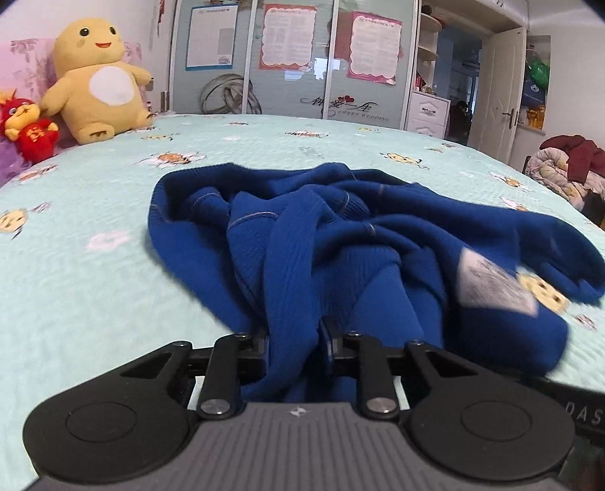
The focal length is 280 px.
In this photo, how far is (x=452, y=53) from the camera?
3275 millimetres

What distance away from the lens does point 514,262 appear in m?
0.252

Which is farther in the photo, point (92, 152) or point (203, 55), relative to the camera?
point (203, 55)

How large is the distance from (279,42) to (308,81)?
1.406ft

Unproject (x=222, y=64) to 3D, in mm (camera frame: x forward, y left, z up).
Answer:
(1872, 626, 1590)

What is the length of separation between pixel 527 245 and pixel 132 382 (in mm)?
390

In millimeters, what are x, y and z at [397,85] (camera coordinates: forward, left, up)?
(1946, -841, 1437)

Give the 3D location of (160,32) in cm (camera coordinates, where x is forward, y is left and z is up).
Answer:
(149.3, 109.1, 177.3)

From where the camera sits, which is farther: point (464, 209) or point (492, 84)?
point (492, 84)

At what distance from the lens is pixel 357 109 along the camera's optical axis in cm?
209.2

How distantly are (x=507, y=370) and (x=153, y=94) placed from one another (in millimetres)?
2313

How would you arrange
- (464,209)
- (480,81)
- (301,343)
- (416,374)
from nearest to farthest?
(416,374), (301,343), (464,209), (480,81)

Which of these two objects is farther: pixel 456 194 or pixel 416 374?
pixel 456 194

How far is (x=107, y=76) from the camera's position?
2.407ft

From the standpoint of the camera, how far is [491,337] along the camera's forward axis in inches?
5.32

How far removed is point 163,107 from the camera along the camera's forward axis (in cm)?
171.3

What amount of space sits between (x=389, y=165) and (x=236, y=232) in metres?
0.534

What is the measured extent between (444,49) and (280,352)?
5216mm

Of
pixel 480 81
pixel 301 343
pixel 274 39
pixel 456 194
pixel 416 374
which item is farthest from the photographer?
pixel 480 81

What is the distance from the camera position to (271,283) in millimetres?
139

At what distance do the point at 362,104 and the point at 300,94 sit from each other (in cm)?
52.3

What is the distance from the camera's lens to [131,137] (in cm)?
76.8

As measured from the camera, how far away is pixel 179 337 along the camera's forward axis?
15.8 centimetres
